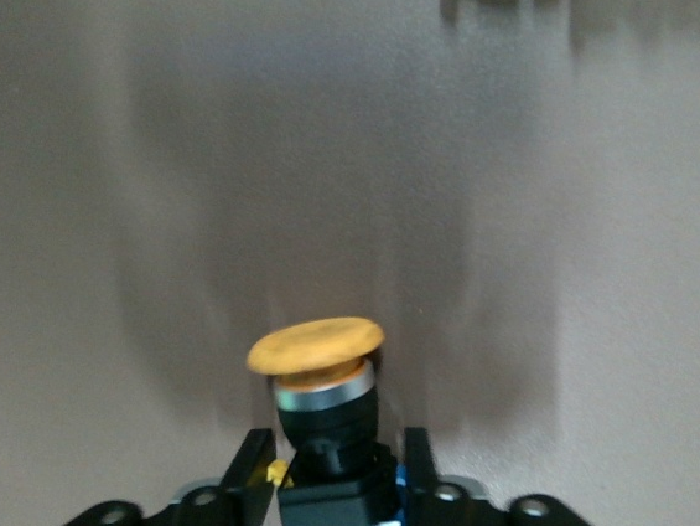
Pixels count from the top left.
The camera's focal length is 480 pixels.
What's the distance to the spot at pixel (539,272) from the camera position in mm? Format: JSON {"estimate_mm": 146}
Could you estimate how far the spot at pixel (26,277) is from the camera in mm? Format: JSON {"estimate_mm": 168}
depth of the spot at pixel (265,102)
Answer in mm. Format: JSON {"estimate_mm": 156}
